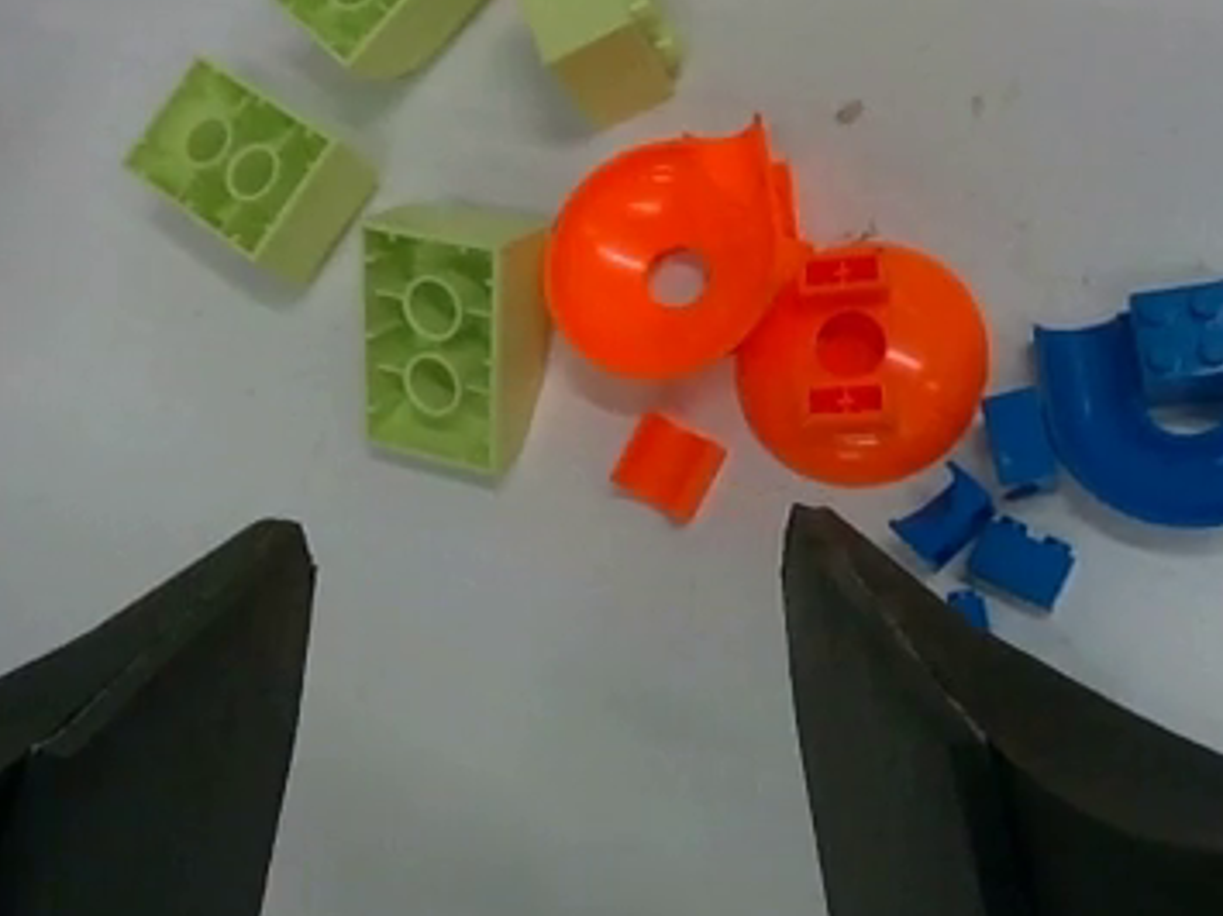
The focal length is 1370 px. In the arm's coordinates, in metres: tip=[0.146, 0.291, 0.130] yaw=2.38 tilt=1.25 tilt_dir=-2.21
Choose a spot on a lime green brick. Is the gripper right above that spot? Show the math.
Lime green brick: at (229, 153)
Spot straight below the gripper: (786, 668)
Gap right in the image ≈ -0.110 m
Gap up in the image ≈ 0.114 m
Image right, in the arm's axes = (cos(yaw), sin(yaw)) = (cos(2.38), sin(2.38)) = (-0.724, 0.690)
Image up, in the arm's axes = (-sin(yaw), cos(yaw)) = (-0.690, -0.724)
Move = gap right · image right + gap up · image up = -0.110 · (-0.724, 0.690) + 0.114 · (-0.690, -0.724) = (0.001, -0.158) m
Goal = tip + move = (0.146, 0.291) + (0.001, -0.158) = (0.147, 0.133) m
Distance to move = √(0.001² + (-0.158)²) = 0.158 m
Lined up (within 0.02 m)? 0.158 ≥ 0.02, so no
